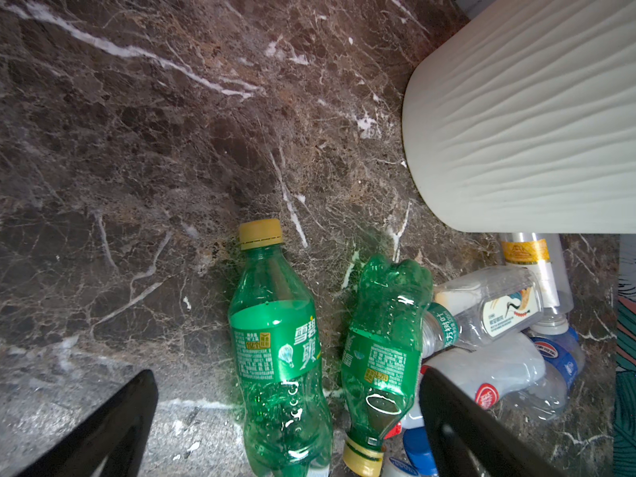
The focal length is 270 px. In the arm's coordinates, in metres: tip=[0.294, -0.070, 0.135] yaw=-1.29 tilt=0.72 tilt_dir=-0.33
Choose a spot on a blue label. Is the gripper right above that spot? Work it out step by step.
Blue label: pixel (554, 353)
Where the gripper would land: (209, 318)
Gap right in the picture ≈ 0.412 m
Gap up in the picture ≈ -0.071 m
Picture right, in the arm's axes = (cos(yaw), sin(yaw)) = (cos(-1.29), sin(-1.29)) = (0.277, -0.961)
Picture up, in the arm's axes = (-sin(yaw), cos(yaw)) = (0.961, 0.277)
Move = gap right × picture right + gap up × picture up = 0.412 × (0.277, -0.961) + (-0.071) × (0.961, 0.277) = (0.046, -0.416) m
New position = tip + move = (0.294, -0.070) + (0.046, -0.416) = (0.340, -0.486) m
Length of the move = √(0.046² + (-0.416)²) = 0.419 m
Lined up (within 0.02 m)? 0.419 ≥ 0.02, so no
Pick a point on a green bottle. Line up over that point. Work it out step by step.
Green bottle: pixel (273, 322)
Where the gripper would land: (209, 318)
Gap right in the picture ≈ 0.026 m
Gap up in the picture ≈ 0.005 m
Picture right, in the arm's axes = (cos(yaw), sin(yaw)) = (cos(-1.29), sin(-1.29)) = (0.277, -0.961)
Picture up, in the arm's axes = (-sin(yaw), cos(yaw)) = (0.961, 0.277)
Move = gap right × picture right + gap up × picture up = 0.026 × (0.277, -0.961) + 0.005 × (0.961, 0.277) = (0.012, -0.024) m
New position = tip + move = (0.294, -0.070) + (0.012, -0.024) = (0.306, -0.094) m
Length of the move = √(0.012² + (-0.024)²) = 0.027 m
Lined up already (within 0.02 m)? 0.027 ≥ 0.02, so no
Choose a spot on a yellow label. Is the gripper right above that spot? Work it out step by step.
Yellow label: pixel (522, 252)
Where the gripper would land: (209, 318)
Gap right in the picture ≈ 0.387 m
Gap up in the picture ≈ 0.048 m
Picture right, in the arm's axes = (cos(yaw), sin(yaw)) = (cos(-1.29), sin(-1.29)) = (0.277, -0.961)
Picture up, in the arm's axes = (-sin(yaw), cos(yaw)) = (0.961, 0.277)
Move = gap right × picture right + gap up × picture up = 0.387 × (0.277, -0.961) + 0.048 × (0.961, 0.277) = (0.153, -0.359) m
New position = tip + move = (0.294, -0.070) + (0.153, -0.359) = (0.447, -0.429) m
Length of the move = √(0.153² + (-0.359)²) = 0.390 m
Lined up (within 0.02 m)? 0.390 ≥ 0.02, so no
